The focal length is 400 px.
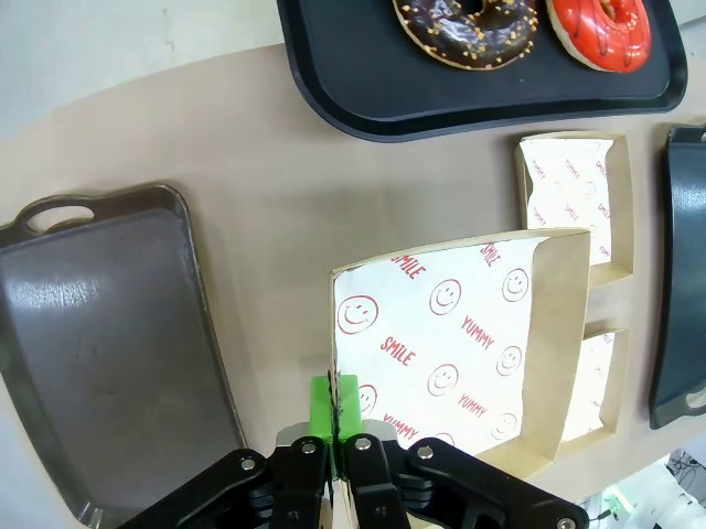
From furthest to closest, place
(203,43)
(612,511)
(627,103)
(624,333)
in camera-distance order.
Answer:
1. (612,511)
2. (624,333)
3. (627,103)
4. (203,43)

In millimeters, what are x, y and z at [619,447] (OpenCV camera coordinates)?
(387, 249, 433)

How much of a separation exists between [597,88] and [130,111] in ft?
1.51

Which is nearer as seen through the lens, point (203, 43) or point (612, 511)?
point (203, 43)

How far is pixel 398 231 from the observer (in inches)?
13.64

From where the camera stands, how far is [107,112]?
304mm

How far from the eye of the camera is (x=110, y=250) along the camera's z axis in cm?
32.6

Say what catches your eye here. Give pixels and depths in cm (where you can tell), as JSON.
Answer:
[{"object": "sprinkled chocolate donut", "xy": [440, 33], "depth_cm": 28.4}, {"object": "paper-lined box", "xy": [474, 332]}, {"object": "black tray", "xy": [364, 72], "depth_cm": 31.5}, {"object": "red donut", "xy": [584, 36], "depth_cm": 27.4}]

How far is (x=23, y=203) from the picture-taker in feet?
1.01

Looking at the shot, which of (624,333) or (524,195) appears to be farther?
(624,333)

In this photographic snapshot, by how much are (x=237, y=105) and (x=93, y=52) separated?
0.17m

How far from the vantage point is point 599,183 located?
350 millimetres

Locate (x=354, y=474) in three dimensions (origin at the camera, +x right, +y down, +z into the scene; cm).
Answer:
(0.2, 4.8, 8.8)

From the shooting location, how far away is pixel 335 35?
12.05 inches

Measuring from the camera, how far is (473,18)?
283 mm

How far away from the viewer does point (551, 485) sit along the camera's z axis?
1.413 feet

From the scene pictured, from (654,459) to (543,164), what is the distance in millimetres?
522

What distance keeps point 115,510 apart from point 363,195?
488 millimetres
